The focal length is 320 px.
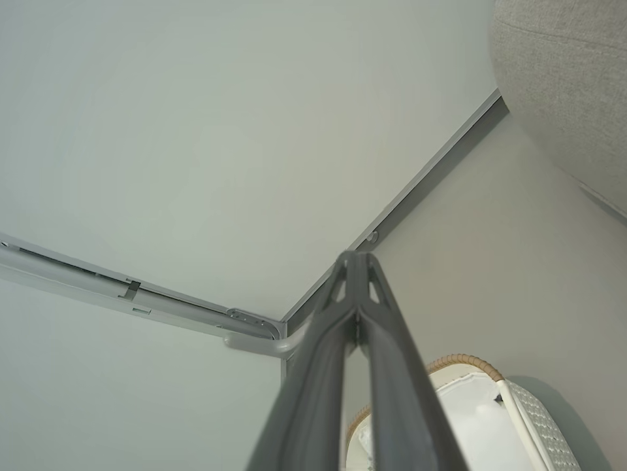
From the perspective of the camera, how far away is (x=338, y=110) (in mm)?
605

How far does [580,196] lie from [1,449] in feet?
3.092

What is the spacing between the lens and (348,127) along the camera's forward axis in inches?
24.70

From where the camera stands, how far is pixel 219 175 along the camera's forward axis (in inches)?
26.53

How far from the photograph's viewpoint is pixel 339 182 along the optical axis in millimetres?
702

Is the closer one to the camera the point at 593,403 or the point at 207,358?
the point at 593,403

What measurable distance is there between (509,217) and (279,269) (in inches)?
21.73

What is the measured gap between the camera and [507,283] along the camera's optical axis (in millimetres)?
501

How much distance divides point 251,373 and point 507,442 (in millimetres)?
578

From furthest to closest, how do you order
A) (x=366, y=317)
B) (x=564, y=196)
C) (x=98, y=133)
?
(x=98, y=133) > (x=564, y=196) > (x=366, y=317)

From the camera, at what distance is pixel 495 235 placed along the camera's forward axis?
0.556m

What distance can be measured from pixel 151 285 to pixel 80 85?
482 millimetres

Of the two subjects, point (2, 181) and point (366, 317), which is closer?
point (366, 317)

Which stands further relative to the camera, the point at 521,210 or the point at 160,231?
the point at 160,231

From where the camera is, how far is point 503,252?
20.80 inches

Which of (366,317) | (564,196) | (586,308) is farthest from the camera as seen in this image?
(564,196)

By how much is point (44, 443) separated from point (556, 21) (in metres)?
0.825

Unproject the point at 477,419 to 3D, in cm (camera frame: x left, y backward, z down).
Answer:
(-22.2, -41.1, 25.1)

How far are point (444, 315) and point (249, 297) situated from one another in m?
0.533

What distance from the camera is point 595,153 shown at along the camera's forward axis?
0.757ft

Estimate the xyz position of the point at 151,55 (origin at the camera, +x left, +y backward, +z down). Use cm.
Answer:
(25.5, -52.5, -28.4)

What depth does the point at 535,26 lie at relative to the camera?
238 millimetres

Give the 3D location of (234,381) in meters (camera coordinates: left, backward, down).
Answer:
(0.179, -0.760, 0.336)
